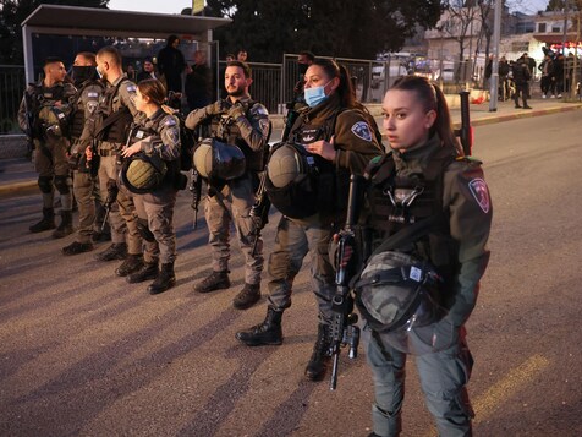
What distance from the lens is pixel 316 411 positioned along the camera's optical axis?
368cm

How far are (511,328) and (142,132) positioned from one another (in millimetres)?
3227

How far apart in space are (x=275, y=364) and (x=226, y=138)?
1.75 m

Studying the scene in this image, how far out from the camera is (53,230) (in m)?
7.71

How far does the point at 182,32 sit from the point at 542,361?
38.2 ft

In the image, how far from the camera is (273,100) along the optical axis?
18291 millimetres

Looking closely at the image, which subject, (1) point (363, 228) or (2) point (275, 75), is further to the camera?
(2) point (275, 75)

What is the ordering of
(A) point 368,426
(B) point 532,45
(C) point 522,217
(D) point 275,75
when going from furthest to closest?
(B) point 532,45 → (D) point 275,75 → (C) point 522,217 → (A) point 368,426

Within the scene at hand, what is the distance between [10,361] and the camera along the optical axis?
4.32 meters

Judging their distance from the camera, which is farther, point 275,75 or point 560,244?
point 275,75

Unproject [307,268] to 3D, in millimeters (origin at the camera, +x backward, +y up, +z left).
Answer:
(-6351, -469, -154)

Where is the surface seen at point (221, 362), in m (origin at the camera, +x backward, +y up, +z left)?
(-4.30, -0.92, 0.44)

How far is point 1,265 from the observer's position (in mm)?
6424

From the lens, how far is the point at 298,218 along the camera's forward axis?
3665 millimetres

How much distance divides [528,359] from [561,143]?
12020 mm

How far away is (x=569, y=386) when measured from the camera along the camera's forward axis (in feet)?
13.1

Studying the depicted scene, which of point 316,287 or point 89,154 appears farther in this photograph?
point 89,154

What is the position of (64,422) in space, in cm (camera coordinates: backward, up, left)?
(-353, -107, 119)

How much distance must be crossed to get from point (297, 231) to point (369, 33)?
20.6 m

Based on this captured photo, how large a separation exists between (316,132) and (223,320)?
1769 mm

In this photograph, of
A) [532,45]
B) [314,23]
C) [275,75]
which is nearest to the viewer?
[275,75]

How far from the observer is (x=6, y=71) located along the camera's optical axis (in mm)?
12549

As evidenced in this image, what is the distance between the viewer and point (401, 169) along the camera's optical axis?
9.02 feet
